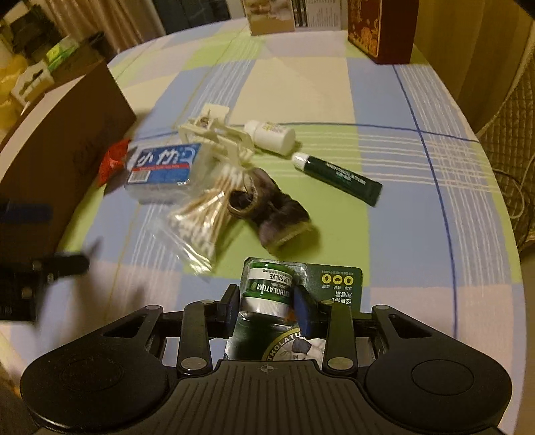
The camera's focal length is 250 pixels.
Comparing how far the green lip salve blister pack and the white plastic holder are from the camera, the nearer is the green lip salve blister pack.
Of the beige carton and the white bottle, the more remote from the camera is the beige carton.
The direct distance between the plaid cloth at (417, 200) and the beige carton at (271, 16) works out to 17.2 in.
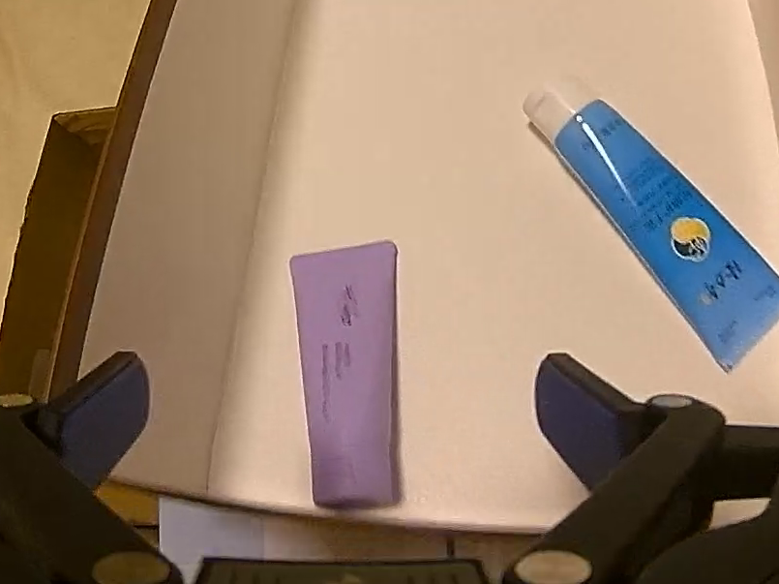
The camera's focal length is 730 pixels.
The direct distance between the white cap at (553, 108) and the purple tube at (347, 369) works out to 5.4 in.
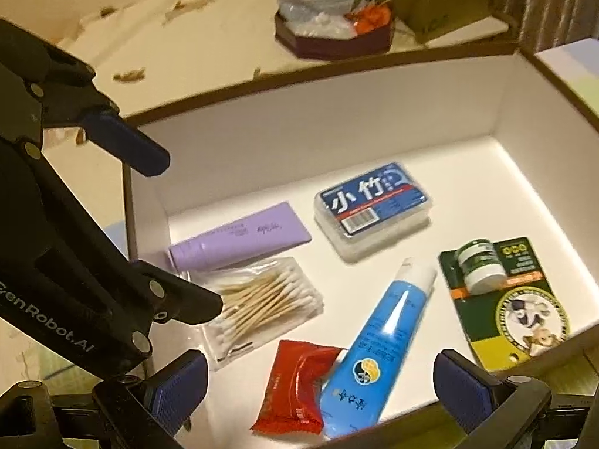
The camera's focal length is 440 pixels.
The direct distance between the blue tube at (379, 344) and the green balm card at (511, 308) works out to 4.6 in.
